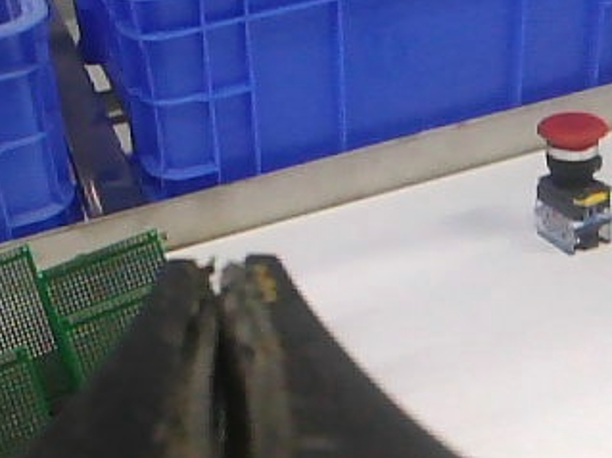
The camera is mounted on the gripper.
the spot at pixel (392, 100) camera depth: 668 mm.
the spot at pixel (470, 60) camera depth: 675 mm.
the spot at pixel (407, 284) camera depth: 581 mm.
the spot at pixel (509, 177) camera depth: 685 mm.
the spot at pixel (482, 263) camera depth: 593 mm.
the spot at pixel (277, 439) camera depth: 86 mm.
